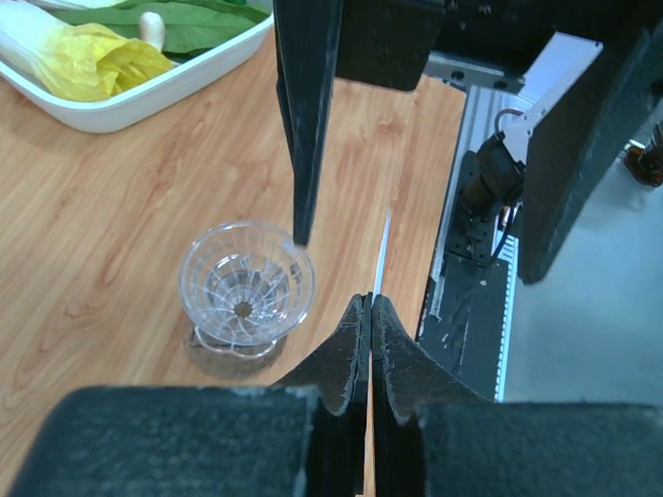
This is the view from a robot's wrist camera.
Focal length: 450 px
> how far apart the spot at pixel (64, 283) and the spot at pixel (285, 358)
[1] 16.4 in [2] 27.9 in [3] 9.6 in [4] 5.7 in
3
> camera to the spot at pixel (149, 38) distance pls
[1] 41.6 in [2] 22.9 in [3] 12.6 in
2
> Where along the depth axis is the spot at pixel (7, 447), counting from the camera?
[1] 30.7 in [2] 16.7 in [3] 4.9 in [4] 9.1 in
2
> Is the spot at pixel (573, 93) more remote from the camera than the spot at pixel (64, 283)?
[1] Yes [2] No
2
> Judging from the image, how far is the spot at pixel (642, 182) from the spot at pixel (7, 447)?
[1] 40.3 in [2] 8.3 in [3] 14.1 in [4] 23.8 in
1
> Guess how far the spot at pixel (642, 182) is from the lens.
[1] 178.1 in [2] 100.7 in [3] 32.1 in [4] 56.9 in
3
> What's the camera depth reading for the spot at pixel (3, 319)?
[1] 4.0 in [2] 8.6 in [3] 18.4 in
3
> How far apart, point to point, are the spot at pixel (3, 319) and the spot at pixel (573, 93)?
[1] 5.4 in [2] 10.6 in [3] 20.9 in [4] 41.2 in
3
